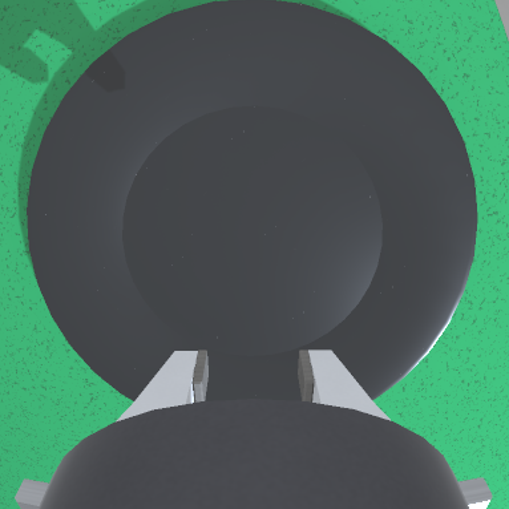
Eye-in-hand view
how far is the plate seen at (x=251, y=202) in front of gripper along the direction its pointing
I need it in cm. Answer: 11.2 cm
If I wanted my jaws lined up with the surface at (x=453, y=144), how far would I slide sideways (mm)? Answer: 101 mm right
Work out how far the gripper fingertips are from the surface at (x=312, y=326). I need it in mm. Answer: 127 mm
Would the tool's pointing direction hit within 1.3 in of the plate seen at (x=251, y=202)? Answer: yes
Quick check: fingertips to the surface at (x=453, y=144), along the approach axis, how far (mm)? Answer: 102 mm
